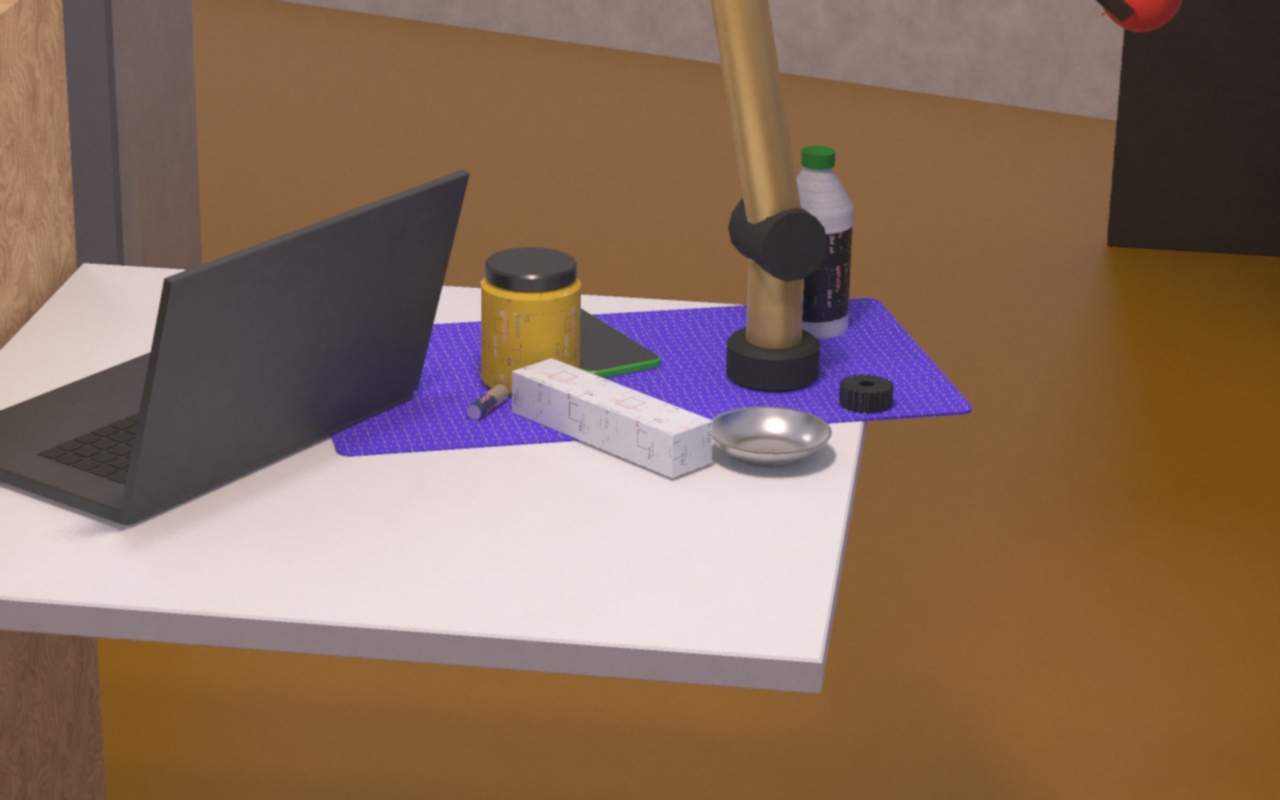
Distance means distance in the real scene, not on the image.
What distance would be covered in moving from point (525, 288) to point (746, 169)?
0.681 feet

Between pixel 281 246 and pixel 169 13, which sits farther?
pixel 169 13

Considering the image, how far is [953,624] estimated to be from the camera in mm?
3654

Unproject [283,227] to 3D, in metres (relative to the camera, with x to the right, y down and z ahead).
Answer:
(-0.607, -0.294, 5.040)

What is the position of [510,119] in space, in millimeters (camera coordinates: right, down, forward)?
(-248, -538, 5671)

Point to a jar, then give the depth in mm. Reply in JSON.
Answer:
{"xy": [528, 312], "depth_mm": 2446}

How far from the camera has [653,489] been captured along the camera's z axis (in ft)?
7.590

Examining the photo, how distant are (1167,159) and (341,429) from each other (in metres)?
2.819

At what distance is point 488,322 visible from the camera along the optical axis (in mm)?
2469

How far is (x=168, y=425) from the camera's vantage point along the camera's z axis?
220.0 cm

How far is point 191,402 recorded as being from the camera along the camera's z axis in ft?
7.249

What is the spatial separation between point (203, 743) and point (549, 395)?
3.568 feet

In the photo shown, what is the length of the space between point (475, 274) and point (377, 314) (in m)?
2.477

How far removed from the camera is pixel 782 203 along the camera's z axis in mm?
2453

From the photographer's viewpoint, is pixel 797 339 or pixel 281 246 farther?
pixel 797 339

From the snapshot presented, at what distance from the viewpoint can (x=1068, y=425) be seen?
4.269m

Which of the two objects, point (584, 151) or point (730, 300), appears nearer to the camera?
point (730, 300)

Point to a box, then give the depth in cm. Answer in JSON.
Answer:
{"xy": [612, 417], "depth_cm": 236.0}

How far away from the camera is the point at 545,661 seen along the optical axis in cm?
207.2
